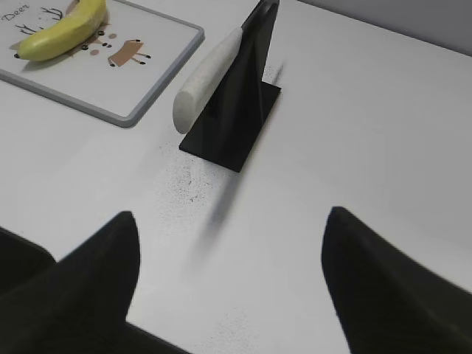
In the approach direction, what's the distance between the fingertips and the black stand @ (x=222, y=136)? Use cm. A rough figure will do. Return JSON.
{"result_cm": 28}

